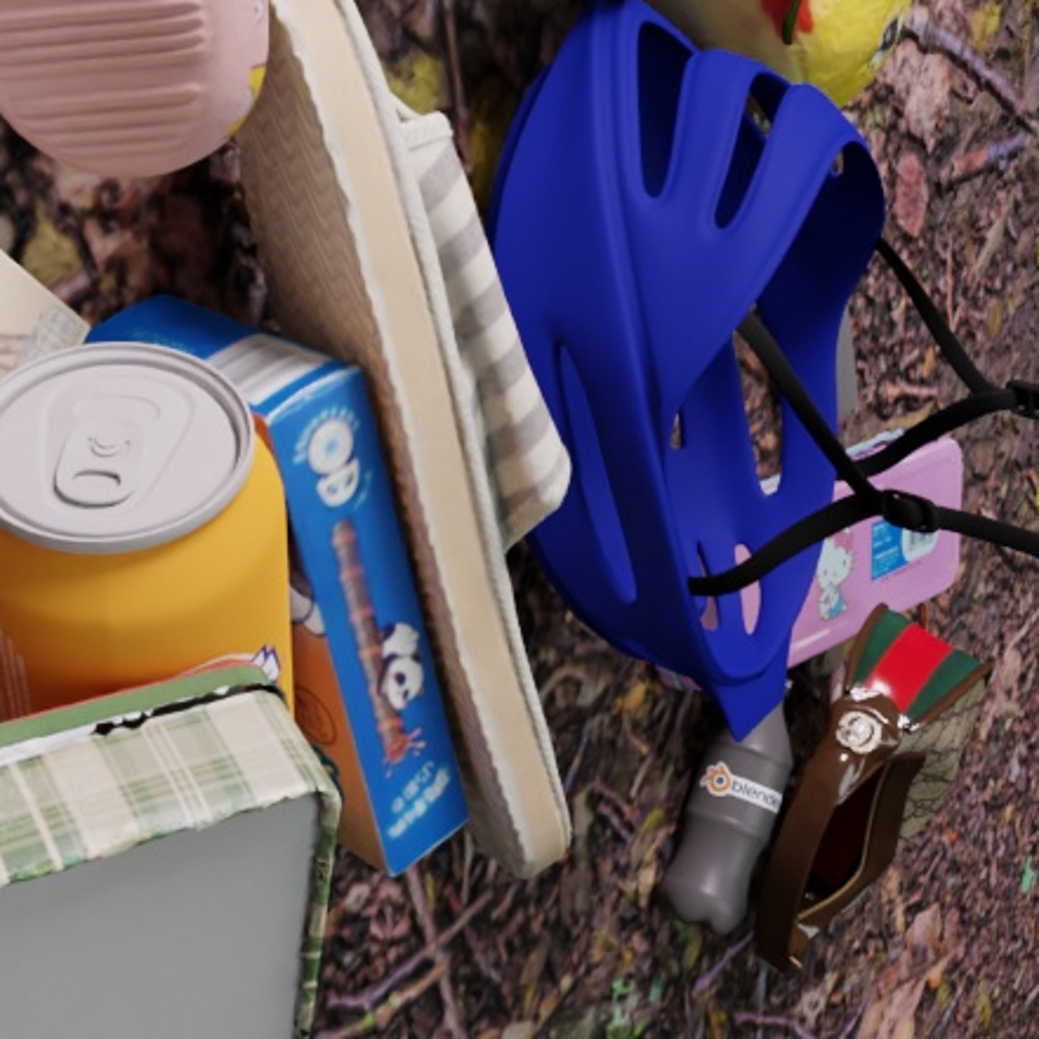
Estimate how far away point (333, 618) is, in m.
0.577
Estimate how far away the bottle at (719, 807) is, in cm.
88.4
